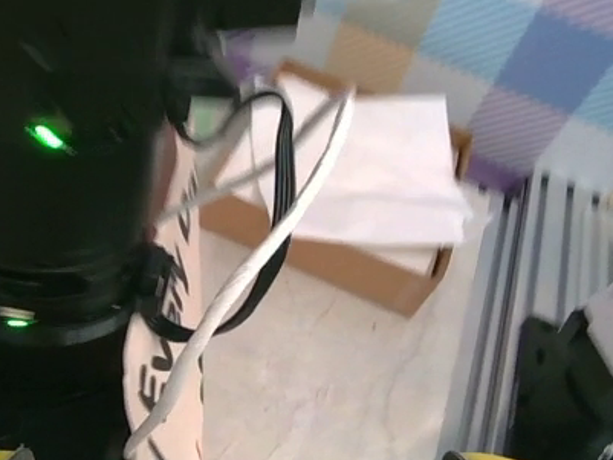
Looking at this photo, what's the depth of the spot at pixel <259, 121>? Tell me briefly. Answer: Its depth is about 579 mm.
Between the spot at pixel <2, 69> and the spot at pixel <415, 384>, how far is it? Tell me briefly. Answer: Close to 452 mm.
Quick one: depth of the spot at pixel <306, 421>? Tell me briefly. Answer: Somewhere near 446 mm.
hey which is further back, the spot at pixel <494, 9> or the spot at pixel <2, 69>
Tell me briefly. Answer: The spot at pixel <494, 9> is deeper.
